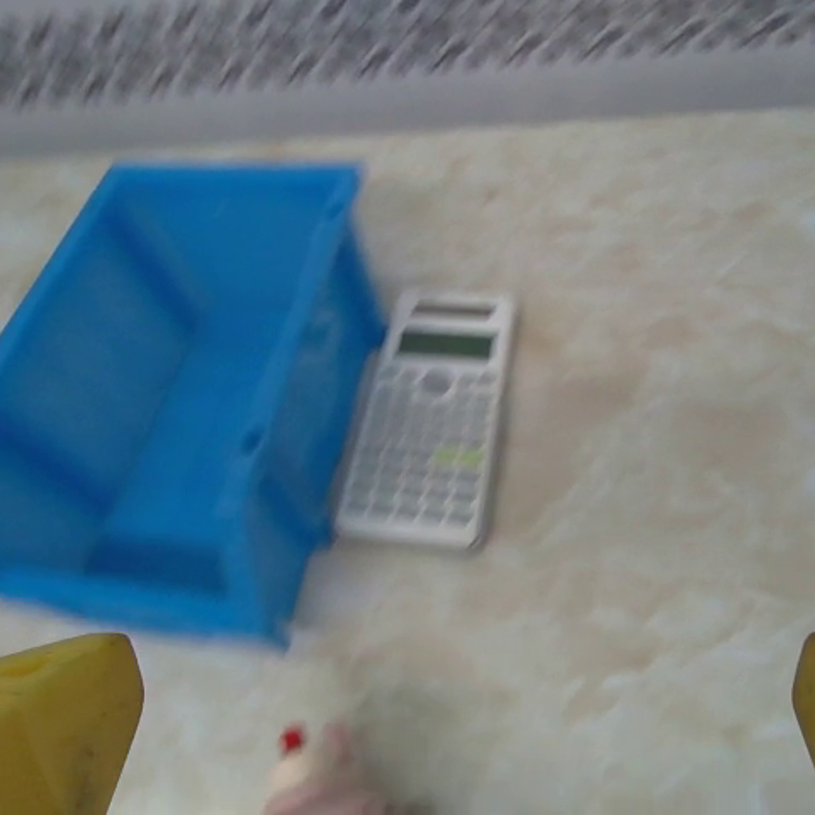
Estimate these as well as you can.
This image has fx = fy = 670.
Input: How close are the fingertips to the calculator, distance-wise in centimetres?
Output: 28.2
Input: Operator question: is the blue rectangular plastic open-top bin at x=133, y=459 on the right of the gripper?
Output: No
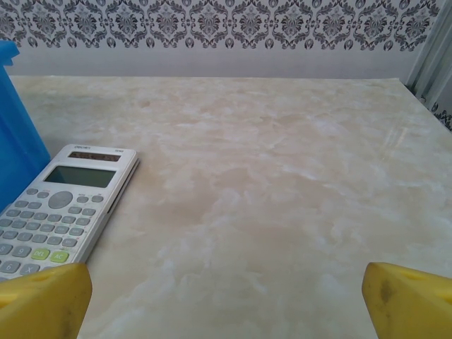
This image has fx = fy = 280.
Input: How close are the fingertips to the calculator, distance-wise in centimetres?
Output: 17.0
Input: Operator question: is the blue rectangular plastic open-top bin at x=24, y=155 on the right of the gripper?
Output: No
